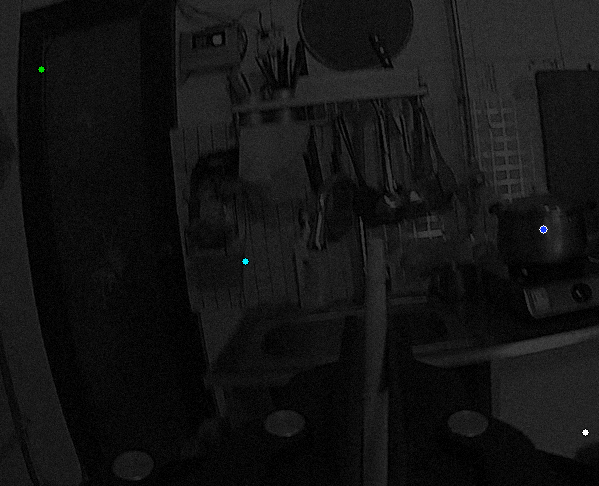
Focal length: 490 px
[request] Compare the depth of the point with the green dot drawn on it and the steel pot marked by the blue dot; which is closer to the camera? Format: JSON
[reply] {"answer": "steel pot marked by the blue dot"}
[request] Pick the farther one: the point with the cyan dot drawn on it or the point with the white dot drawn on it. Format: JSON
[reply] {"answer": "point with the cyan dot drawn on it"}
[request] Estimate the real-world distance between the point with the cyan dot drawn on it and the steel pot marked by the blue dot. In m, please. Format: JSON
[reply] {"answer_m": 0.91}
